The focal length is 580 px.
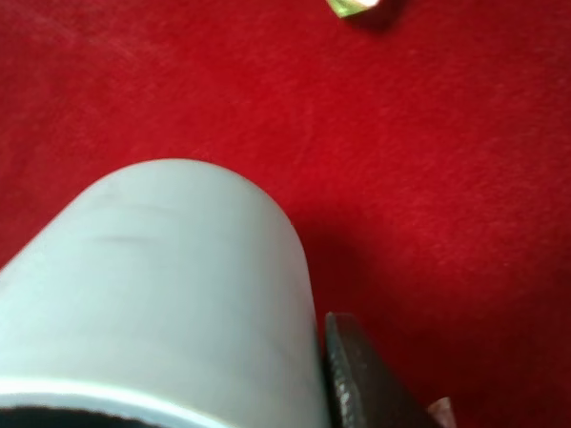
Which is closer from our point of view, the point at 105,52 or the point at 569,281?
the point at 105,52

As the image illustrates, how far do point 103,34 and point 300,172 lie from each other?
0.104 m

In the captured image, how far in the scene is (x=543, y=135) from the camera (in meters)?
0.260

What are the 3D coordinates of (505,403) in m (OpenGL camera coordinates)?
(0.113, -0.098, -0.301)

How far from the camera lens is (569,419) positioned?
0.303m

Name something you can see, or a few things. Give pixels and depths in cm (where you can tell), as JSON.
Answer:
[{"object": "tabletop", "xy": [444, 171], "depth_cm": 26.6}, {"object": "cup", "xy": [161, 295]}]

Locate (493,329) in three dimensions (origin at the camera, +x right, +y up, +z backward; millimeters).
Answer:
(103, -57, -289)

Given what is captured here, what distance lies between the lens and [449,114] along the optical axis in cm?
25.8

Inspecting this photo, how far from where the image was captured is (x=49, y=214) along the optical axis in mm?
276

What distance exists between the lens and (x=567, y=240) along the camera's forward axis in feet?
0.900

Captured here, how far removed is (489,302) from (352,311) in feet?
0.219

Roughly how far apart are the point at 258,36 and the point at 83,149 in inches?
3.71

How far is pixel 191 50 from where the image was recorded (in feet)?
0.827

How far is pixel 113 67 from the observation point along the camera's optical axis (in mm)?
255

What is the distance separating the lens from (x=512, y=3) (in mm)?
244

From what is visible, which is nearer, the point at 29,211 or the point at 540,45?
the point at 540,45

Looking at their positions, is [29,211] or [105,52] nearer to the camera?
[105,52]

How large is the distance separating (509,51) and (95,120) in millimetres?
183
